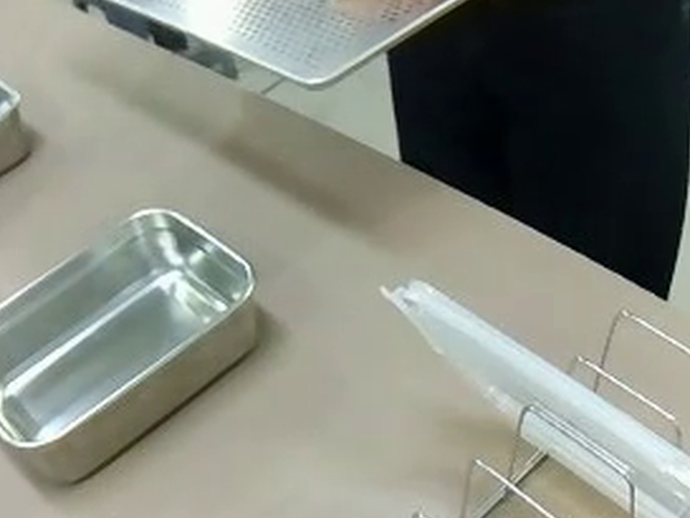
pixel 582,170 vs pixel 254,428 depth delta (inches): 14.4
pixel 66,34 vs pixel 241,218 depth delta (inches): 10.3
pixel 13,6 vs pixel 168,509 depth delta (inches): 20.4
pixel 269,304 camera range (inches): 24.2
pixel 582,170 ↔ pixel 269,304 distance (inches): 17.0
